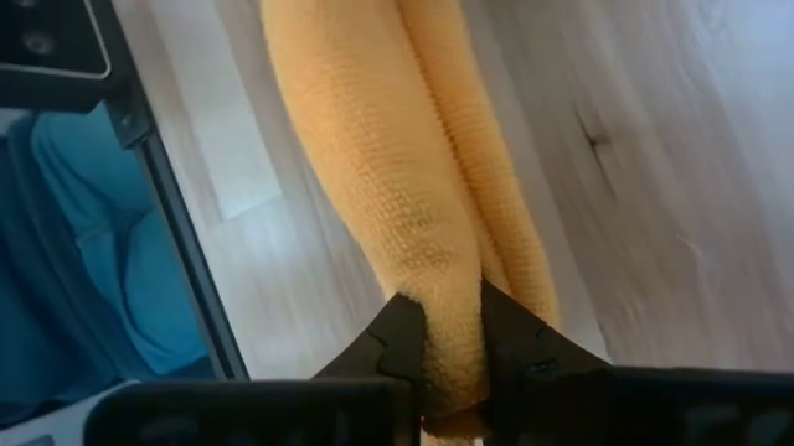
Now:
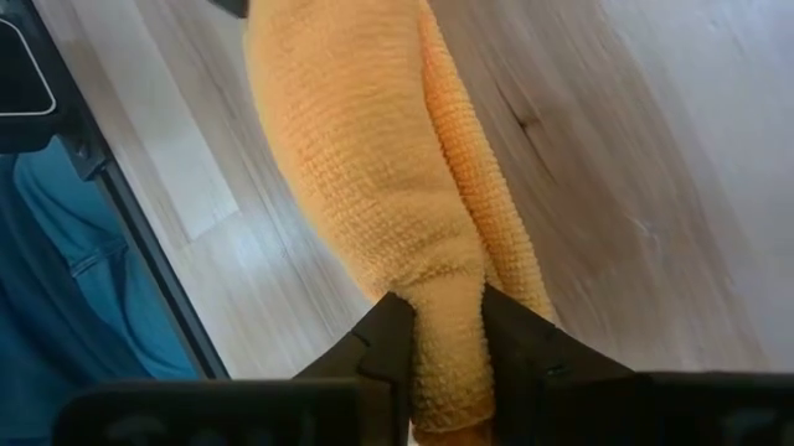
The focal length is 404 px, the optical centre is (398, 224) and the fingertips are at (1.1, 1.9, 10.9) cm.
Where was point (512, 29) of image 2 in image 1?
[597, 46]
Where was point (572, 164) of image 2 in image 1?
[637, 186]
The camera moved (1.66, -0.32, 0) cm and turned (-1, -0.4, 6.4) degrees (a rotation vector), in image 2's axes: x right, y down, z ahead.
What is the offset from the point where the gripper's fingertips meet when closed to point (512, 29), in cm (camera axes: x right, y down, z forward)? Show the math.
Match in image 1: (597, 46)
Lens distortion: small
Corrected for the turn = (597, 46) rotated by (1, 0.4, -6.4) degrees = (580, 15)
Disparity in x = 580 − 512 = 68 px
Pixels from centre = 580 − 398 = 182 px
Depth = (focal length × move right − pixels from centre × move ahead) ÷ disparity = (404 × 1.66 − 182 × 0) ÷ 68 = (670.64 − 0) ÷ 68 = 670.64 ÷ 68 = 9.9 cm
Right of the camera = (x − centre x) × depth ÷ focal length = (512 − 398) × 9.9 ÷ 404 = 2.8 cm
Down from the camera = (y − centre y) × depth ÷ focal length = (29 − 224) × 9.9 ÷ 404 = -4.8 cm
From the fingertips = (right, down, depth) − fingertips = (2.8, -4.8, 9.9) − (1.1, 1.9, 10.9) = (1.7, -6.7, -1.0) cm
If I closed now, would that point be between the fingertips? no
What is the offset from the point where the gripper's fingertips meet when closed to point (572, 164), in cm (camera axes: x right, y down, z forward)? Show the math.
Match in image 1: (637, 186)
Lens distortion: small
Corrected for the turn = (637, 186) rotated by (1, 0.4, -6.4) degrees = (635, 152)
Disparity in x = 635 − 572 = 63 px
Pixels from centre = 635 − 398 = 237 px
Depth = (focal length × move right − pixels from centre × move ahead) ÷ disparity = (404 × 1.66 − 237 × 0) ÷ 63 = (670.64 − 0) ÷ 63 = 670.64 ÷ 63 = 10.6 cm
Right of the camera = (x − centre x) × depth ÷ focal length = (572 − 398) × 10.6 ÷ 404 = 4.6 cm
Down from the camera = (y − centre y) × depth ÷ focal length = (164 − 224) × 10.6 ÷ 404 = -1.6 cm
From the fingertips = (right, down, depth) − fingertips = (4.6, -1.6, 10.6) − (1.1, 1.9, 10.9) = (3.5, -3.5, -0.3) cm
If I closed now, would that point be between the fingertips? no
